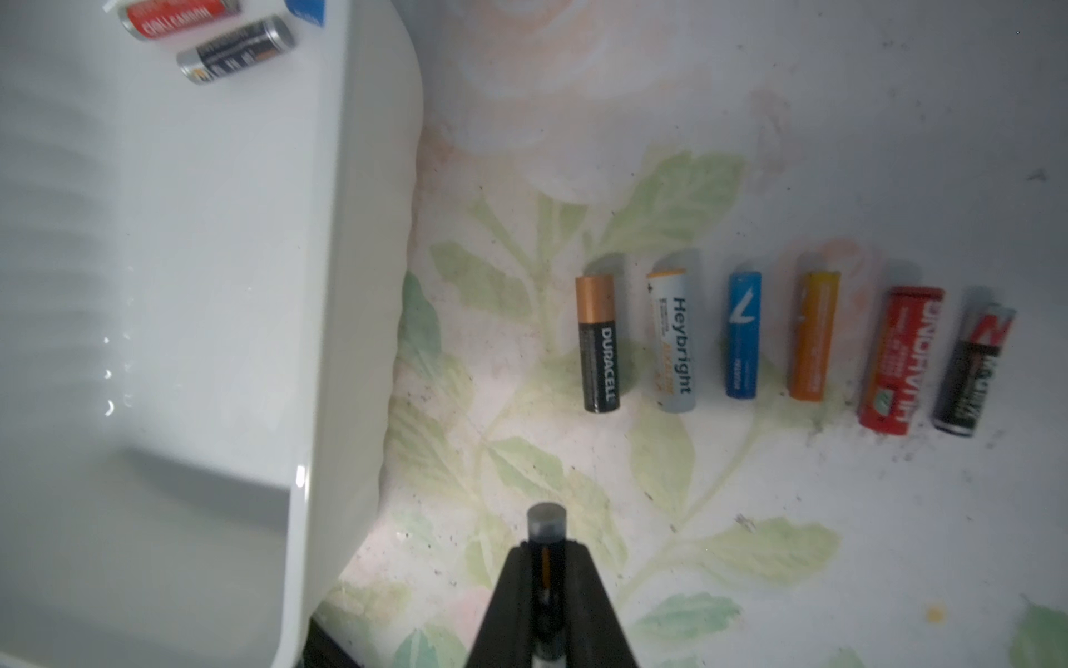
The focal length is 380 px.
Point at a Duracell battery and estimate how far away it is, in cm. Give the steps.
Position in the image: (595, 288)
Endpoints: (594, 276), (602, 412)
Apparent size = √((602 - 594)² + (412 - 276)²) = 136 px
True size ≈ 4.6 cm
Depth = focal length × true size / apparent size = 380 × 4.6 / 136 = 12.9 cm
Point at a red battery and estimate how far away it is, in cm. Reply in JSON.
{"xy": [914, 304], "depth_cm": 12.3}
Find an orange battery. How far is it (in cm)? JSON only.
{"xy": [821, 281], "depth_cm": 12.8}
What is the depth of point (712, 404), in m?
0.15
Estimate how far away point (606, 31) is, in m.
0.13
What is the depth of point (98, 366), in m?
0.17
